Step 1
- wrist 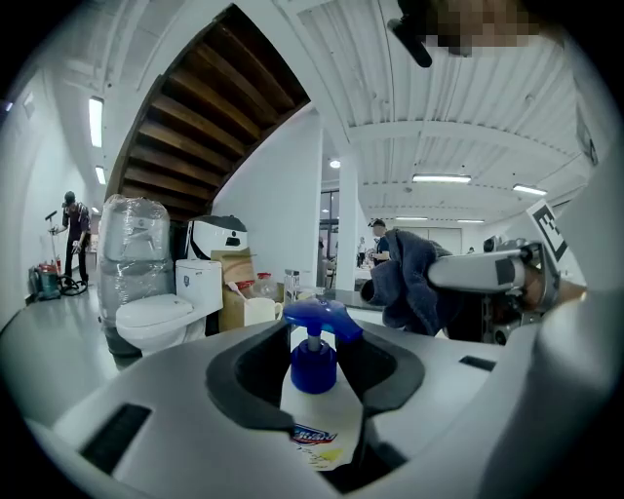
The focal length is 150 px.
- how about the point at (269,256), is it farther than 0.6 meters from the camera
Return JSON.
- {"value": true}
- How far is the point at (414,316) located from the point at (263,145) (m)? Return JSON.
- {"value_m": 2.13}
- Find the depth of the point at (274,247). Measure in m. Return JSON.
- {"value_m": 1.42}
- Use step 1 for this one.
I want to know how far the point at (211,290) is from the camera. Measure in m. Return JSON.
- {"value_m": 0.82}
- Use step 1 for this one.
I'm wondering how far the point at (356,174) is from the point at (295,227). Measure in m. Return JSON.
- {"value_m": 1.42}
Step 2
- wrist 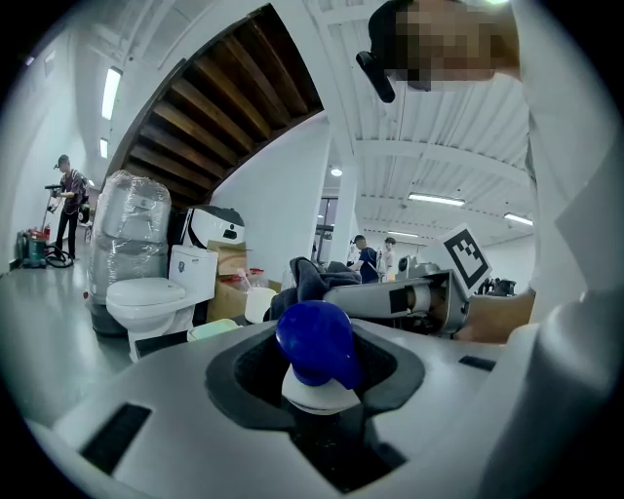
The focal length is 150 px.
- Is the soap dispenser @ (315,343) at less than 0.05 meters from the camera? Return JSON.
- {"value": false}
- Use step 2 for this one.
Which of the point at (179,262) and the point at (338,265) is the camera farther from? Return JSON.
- {"value": "point at (179,262)"}
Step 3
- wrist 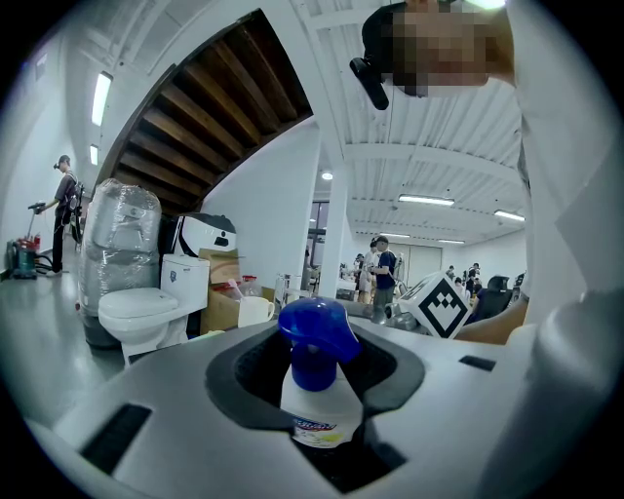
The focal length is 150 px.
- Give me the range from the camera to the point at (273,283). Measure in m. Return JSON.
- {"value_m": 1.35}
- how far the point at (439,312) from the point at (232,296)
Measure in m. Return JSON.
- {"value_m": 1.19}
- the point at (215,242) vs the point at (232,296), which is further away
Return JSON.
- {"value": "point at (215,242)"}
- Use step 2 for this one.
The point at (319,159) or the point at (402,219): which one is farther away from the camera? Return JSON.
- {"value": "point at (402,219)"}
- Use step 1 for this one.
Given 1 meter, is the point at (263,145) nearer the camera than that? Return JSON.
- {"value": false}
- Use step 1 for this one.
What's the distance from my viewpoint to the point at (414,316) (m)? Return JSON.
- {"value_m": 0.10}
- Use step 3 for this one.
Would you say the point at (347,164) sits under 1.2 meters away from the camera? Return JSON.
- {"value": false}
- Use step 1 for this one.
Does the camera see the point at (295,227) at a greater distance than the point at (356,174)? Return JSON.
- {"value": false}
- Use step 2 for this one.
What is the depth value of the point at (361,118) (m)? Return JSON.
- {"value_m": 1.45}
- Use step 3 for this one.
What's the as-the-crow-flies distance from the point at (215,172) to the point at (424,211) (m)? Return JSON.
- {"value_m": 4.64}
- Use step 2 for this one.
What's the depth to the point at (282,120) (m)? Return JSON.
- {"value_m": 1.34}
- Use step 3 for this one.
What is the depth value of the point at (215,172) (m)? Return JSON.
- {"value_m": 1.62}
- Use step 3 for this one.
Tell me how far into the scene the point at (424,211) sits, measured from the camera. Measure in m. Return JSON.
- {"value_m": 3.35}
